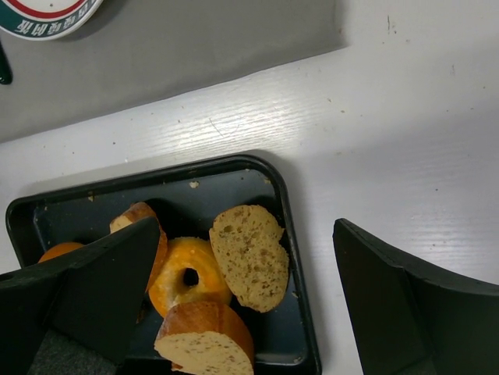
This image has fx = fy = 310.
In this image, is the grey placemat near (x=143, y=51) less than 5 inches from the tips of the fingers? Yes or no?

no

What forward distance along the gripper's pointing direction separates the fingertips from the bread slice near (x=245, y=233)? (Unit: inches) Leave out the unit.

2.1

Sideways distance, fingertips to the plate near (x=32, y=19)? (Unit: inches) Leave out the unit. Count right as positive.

-8.1

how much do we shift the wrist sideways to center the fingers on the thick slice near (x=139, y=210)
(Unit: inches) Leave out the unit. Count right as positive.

-4.1

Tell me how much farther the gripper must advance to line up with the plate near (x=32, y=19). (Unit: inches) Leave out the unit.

8.5

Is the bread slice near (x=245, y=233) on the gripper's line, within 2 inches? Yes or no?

no

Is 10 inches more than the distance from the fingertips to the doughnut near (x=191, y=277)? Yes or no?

yes

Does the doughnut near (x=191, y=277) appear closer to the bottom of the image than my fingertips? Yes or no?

yes

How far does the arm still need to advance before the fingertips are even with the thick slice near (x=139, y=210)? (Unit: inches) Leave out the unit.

3.3

